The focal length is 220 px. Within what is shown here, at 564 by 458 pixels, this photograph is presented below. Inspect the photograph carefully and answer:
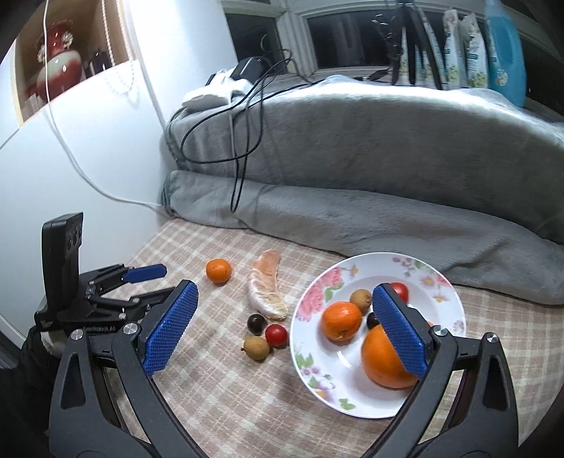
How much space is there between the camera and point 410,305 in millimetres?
195

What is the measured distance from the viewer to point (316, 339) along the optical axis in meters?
0.189

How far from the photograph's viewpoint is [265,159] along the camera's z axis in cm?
32.6

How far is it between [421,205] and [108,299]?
13.54 inches

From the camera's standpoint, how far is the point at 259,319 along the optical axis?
0.223 m

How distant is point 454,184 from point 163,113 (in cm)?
55.9

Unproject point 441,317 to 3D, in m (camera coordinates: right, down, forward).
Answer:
(0.160, 0.096, 0.162)

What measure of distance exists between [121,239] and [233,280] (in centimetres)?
31.0

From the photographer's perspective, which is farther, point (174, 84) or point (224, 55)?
point (224, 55)

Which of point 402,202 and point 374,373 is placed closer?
point 374,373

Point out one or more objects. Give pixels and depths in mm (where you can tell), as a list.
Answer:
- peeled pomelo segment (265,289): 252 mm
- small mandarin (340,321): 177 mm
- floral white plate (313,298): 217 mm
- longan (256,348): 189 mm
- red cherry tomato (399,291)
- white wall (89,148)

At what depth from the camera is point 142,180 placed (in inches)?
16.22

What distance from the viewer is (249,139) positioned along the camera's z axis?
31.3 cm

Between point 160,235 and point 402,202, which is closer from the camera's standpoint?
point 402,202

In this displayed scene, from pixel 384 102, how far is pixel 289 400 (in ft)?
1.036

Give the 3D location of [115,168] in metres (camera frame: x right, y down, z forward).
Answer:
(-0.354, -0.113, 0.347)

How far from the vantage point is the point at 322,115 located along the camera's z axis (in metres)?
0.232

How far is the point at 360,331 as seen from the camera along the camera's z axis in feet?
0.643
